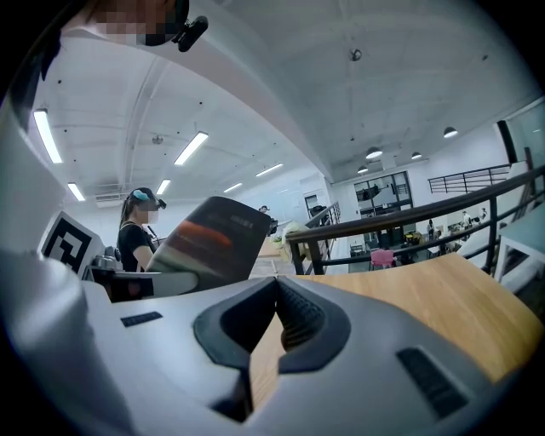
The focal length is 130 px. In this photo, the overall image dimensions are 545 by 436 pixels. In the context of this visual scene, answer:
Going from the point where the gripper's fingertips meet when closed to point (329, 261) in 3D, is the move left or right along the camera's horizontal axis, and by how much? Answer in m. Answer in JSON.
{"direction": "right", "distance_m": 0.366}

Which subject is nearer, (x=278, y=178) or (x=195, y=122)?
(x=195, y=122)

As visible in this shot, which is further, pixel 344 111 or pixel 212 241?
pixel 344 111

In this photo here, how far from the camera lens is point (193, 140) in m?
1.913

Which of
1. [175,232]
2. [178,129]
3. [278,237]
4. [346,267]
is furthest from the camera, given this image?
[178,129]

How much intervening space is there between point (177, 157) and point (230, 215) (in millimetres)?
3119

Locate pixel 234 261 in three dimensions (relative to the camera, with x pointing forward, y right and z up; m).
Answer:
(0.172, -0.059, -0.068)

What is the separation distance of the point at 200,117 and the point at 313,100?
2637mm

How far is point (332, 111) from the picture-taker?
264.7 cm

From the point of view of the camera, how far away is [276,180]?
236.84 inches

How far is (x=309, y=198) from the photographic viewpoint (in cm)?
548.8

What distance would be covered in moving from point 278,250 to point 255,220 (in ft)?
4.155

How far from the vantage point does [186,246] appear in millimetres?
153

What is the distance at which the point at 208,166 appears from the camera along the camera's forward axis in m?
4.390

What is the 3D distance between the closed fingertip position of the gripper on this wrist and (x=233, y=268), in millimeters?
83

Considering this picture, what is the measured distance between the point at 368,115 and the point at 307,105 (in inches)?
80.44

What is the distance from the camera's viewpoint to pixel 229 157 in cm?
429.5

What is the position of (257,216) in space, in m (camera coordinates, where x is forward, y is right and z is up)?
(0.216, -0.031, -0.004)

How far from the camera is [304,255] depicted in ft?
3.286

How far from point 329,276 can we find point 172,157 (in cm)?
481.7

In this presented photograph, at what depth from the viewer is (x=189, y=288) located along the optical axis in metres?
0.127

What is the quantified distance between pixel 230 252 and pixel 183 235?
7.3 cm

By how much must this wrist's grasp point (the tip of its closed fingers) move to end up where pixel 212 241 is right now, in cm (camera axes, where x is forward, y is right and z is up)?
(6.4, -8.4, 1.4)

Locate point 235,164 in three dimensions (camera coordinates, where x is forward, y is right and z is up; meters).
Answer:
(4.948, -1.663, 2.051)

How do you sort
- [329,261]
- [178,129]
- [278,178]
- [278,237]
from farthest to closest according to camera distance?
[278,178], [178,129], [278,237], [329,261]

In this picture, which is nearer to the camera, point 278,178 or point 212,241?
point 212,241

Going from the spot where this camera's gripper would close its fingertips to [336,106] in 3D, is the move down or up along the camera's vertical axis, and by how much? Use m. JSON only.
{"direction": "up", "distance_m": 2.790}
